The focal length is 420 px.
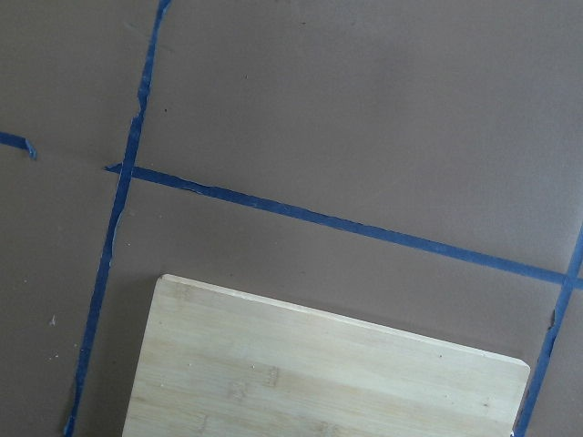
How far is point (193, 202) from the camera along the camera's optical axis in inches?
14.50

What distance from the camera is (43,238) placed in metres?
0.37

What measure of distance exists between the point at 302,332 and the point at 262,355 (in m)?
0.04

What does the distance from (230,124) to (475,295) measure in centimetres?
26.4

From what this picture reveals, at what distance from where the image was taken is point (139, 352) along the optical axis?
36.4 centimetres

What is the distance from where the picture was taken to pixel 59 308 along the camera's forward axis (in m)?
0.38

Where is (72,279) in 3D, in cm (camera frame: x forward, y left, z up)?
(37.4, 19.5, -5.6)

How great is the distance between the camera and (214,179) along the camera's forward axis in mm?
367

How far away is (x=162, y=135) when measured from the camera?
1.191 ft

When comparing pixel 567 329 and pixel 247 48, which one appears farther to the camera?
pixel 567 329

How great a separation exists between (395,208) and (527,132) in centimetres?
13.1

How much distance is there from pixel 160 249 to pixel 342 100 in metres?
0.20

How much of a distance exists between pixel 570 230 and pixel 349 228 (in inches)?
7.72

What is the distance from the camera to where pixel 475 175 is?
367mm

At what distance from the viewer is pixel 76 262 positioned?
372 mm

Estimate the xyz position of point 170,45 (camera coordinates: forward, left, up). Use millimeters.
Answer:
(356, 103, 146)

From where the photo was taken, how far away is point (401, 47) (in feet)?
1.17

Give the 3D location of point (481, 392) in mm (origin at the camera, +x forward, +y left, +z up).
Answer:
(370, -166, -155)

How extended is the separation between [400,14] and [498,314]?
27.7 cm
